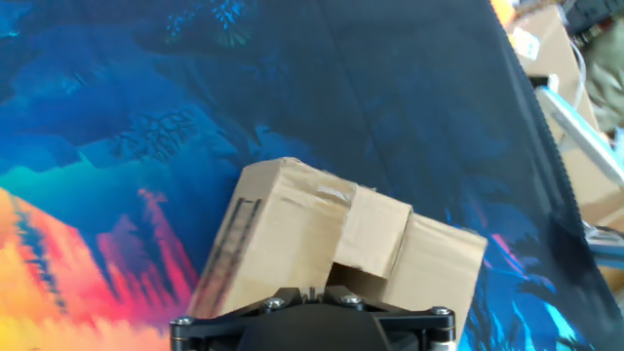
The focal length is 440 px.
Depth reading at the box near (322, 254) in millimeters? Format: JSON
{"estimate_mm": 298}
Depth reading at the surface at (527, 24) in millimeters? Format: JSON
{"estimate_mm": 1095}
Depth reading at the surface at (276, 142) in millimeters? Format: JSON
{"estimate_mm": 441}
Depth reading at the surface at (228, 288) in millimeters? Format: JSON
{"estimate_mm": 279}
Depth reading at the surface at (338, 205) in millimeters? Format: JSON
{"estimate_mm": 306}
Depth reading at the surface at (241, 38) in millimeters? Format: JSON
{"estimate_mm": 434}
How much distance separates the camera from the surface at (14, 233) in millimeters? Format: JSON
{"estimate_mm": 366}
